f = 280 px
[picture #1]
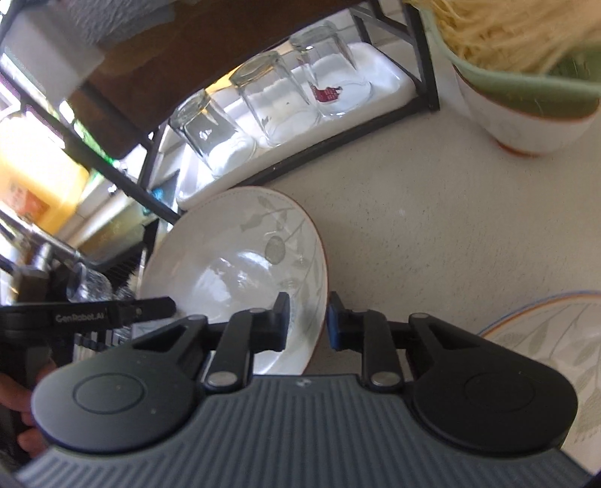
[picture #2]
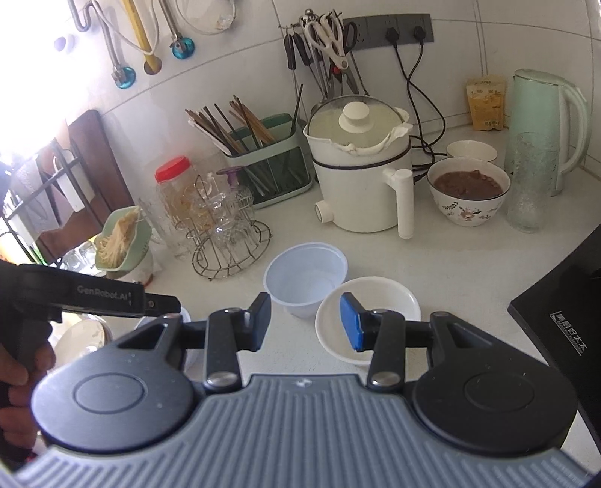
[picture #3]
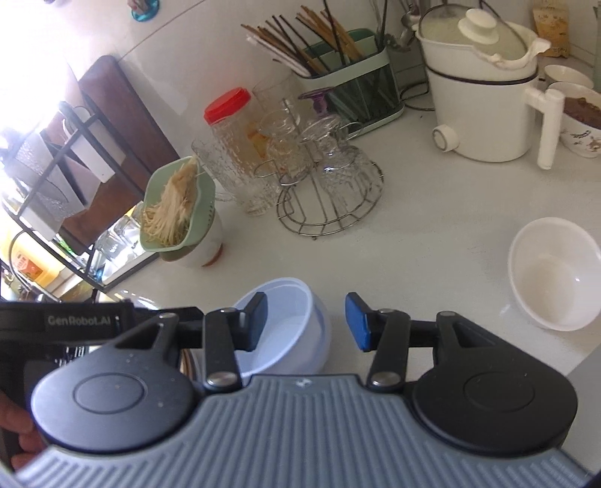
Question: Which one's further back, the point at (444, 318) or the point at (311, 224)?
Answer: The point at (311, 224) sits farther back.

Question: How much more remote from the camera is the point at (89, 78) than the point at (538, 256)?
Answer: 0.121 m behind.

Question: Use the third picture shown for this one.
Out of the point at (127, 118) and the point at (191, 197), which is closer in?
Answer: The point at (191, 197) is closer.

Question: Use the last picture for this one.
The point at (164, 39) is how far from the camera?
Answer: I'd estimate 0.375 m.

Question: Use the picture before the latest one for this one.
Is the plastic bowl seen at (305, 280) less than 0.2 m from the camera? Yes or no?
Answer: no

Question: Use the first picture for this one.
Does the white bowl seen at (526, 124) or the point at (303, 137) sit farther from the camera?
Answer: The point at (303, 137) is further.

